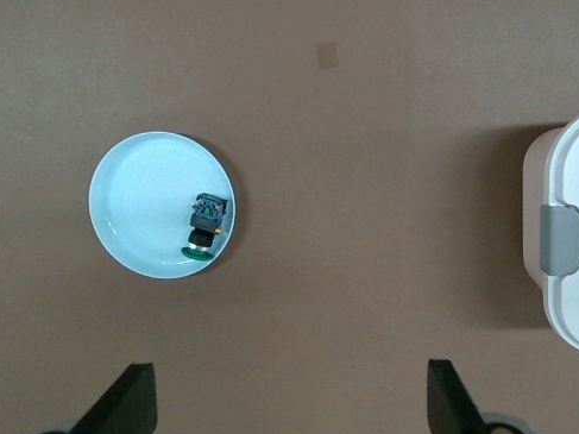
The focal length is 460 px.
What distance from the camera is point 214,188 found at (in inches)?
22.80

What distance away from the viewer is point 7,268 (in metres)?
0.638

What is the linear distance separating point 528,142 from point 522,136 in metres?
0.010

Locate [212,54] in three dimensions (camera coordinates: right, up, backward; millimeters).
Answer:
(-92, 195, -550)

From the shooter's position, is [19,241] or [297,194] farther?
[19,241]

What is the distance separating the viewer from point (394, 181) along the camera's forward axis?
21.74 inches

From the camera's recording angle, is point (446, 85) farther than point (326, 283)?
No

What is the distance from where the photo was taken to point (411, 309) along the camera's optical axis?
22.85 inches

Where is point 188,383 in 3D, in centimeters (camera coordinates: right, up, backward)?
(-13.4, -22.3, -63.8)

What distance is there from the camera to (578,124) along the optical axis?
1.251 feet

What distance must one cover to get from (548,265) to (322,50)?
33.7 centimetres

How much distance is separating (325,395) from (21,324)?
0.418 meters

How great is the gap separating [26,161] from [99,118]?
0.370 feet

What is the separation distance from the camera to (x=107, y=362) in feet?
2.121

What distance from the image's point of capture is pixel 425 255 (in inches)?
22.25

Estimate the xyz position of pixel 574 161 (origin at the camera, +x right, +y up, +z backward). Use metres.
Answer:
(0.251, 0.049, -0.384)

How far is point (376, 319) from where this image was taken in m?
0.589

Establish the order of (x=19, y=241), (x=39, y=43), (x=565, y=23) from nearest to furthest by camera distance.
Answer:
(x=565, y=23)
(x=39, y=43)
(x=19, y=241)

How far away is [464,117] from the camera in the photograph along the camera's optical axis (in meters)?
0.527

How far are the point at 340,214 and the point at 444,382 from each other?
0.441 meters

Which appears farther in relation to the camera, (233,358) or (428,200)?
(233,358)

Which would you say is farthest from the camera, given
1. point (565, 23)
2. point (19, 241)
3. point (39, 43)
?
point (19, 241)

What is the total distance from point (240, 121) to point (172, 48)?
0.391 ft
